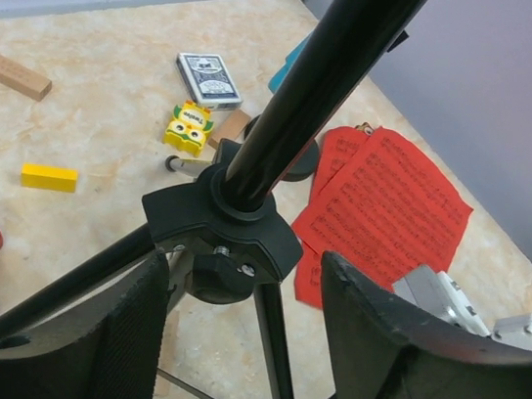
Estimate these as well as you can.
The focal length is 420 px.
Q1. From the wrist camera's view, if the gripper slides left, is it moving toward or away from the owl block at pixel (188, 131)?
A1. toward

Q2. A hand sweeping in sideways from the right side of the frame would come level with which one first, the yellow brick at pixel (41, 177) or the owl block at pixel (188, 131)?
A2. the owl block

